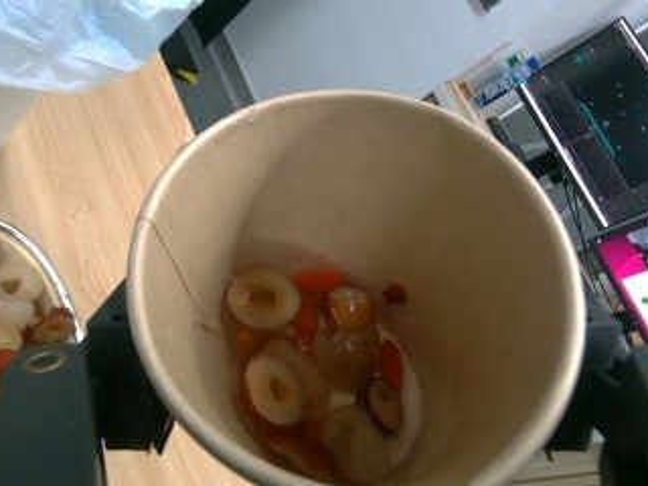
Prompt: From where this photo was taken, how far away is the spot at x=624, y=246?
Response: Approximately 1491 mm

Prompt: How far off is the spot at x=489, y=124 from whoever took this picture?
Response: Approximately 1521 mm

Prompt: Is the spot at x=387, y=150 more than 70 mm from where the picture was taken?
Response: Yes

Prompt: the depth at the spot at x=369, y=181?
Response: Approximately 107 mm

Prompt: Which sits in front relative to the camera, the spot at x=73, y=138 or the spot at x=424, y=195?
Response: The spot at x=424, y=195

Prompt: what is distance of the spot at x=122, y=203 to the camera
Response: Approximately 401 mm

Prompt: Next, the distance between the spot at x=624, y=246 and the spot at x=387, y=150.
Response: Approximately 1691 mm

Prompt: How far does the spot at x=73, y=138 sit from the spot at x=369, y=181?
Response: Approximately 381 mm

